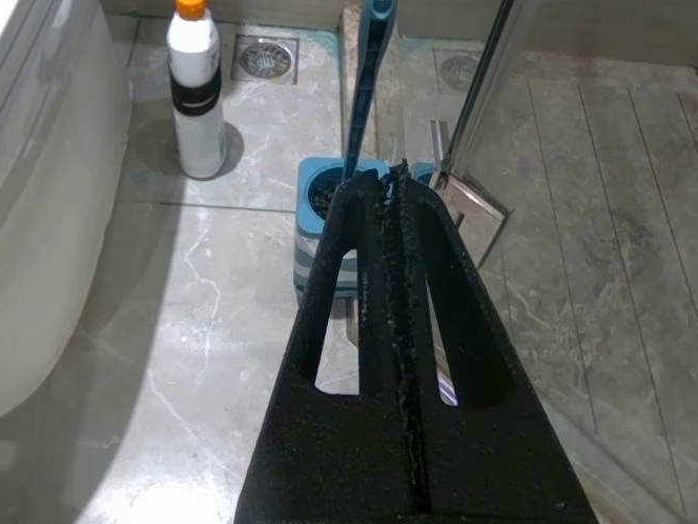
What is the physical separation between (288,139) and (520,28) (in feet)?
1.902

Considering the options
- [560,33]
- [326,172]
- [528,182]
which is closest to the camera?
[560,33]

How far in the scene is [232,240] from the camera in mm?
843

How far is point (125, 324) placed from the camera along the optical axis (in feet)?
2.521

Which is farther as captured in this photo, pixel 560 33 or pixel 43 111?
pixel 43 111

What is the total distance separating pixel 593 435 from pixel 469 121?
0.438m

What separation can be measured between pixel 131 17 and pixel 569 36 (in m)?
0.822

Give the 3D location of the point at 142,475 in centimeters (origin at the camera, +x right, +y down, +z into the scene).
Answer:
(-21.3, 21.8, 69.2)

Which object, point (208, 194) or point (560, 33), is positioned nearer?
point (560, 33)

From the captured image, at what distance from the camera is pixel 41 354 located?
2.269 ft

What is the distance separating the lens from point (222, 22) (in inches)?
40.43

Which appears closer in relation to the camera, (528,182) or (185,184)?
(528,182)

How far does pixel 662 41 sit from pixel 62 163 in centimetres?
52.1

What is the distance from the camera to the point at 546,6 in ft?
1.206

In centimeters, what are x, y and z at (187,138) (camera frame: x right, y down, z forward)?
(-19.9, -15.2, 81.5)

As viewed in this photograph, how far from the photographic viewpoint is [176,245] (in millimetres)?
828

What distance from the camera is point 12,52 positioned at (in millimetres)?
423

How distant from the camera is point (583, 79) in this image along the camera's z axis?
15.37 inches

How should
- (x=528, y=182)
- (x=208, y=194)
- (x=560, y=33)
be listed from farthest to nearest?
(x=208, y=194)
(x=528, y=182)
(x=560, y=33)

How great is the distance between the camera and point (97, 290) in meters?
0.782

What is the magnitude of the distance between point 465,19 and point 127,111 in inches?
19.89

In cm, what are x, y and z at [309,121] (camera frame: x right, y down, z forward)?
(-5.8, -20.1, 95.9)

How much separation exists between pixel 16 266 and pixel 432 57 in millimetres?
659
